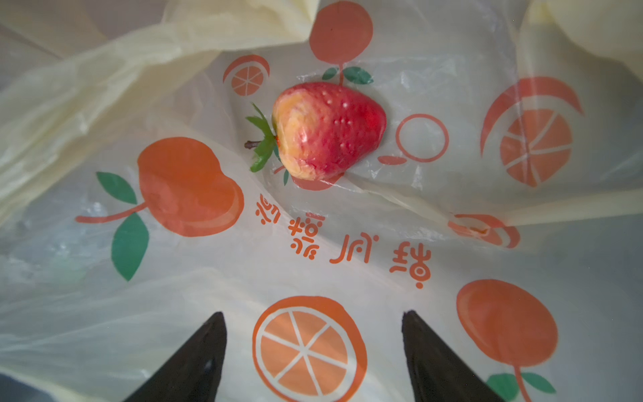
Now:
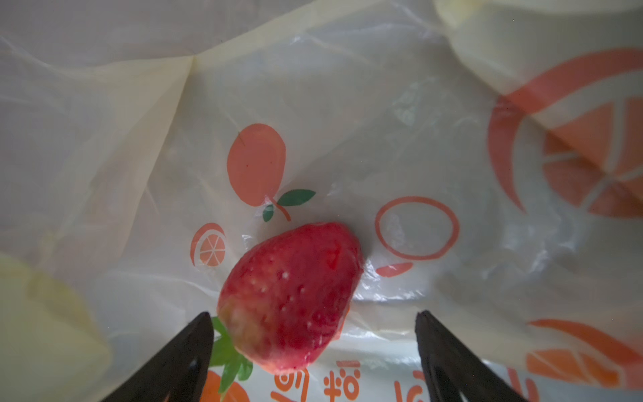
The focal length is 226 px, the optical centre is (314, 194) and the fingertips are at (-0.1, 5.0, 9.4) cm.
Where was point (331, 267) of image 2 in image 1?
[367, 126]
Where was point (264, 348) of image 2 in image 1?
[313, 135]
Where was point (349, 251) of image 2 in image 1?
[378, 127]
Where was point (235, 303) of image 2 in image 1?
[306, 96]
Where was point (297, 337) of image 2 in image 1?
[334, 145]
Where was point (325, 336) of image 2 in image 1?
[345, 161]
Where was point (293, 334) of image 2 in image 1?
[333, 141]
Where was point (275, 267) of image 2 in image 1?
[341, 96]
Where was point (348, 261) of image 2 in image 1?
[375, 131]
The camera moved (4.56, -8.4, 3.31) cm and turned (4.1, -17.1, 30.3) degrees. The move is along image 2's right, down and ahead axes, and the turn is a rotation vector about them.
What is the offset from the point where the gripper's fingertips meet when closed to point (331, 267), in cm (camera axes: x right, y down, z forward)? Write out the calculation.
In image 1: (367, 126)
Lens distortion: small
With the camera's turn undone = (367, 126) rotated by (-4.1, 17.1, -30.3) degrees = (397, 100)
Parallax in y = 100 - 267 = -167 px
Pixels from centre = 100 - 194 = -94 px
Depth = (focal length × move down - pixels from centre × move ahead) / parallax = (226 × (-8.4) - (-94) × 3.31) / (-167) = (-1898.4 - (-311.14)) / (-167) = -1587.26 / (-167) = 9.5 cm
Right of the camera ≈ 0.7 cm
Down from the camera ≈ 2.9 cm
From the fingertips = (right, down, depth) - fingertips = (0.7, 2.9, 9.5) - (-0.1, 5.0, 9.4) = (0.8, -2.1, 0.1) cm
Between the fingers? no
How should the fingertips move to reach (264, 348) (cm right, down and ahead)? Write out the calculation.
In image 1: (313, 135)
Lens distortion: small
With the camera's turn undone = (313, 135) rotated by (-4.1, 17.1, -30.3) degrees = (352, 141)
Parallax in y = 141 - 348 = -207 px
Pixels from centre = 141 - 194 = -53 px
Depth = (focal length × move down - pixels from centre × move ahead) / parallax = (226 × (-8.4) - (-53) × 3.31) / (-207) = (-1898.4 - (-175.43)) / (-207) = -1722.97 / (-207) = 8.3 cm
Right of the camera ≈ -1.9 cm
Down from the camera ≈ 5.3 cm
From the fingertips = (right, down, depth) - fingertips = (-1.9, 5.3, 8.3) - (-0.1, 5.0, 9.4) = (-1.8, 0.3, -1.1) cm
Between the fingers? yes
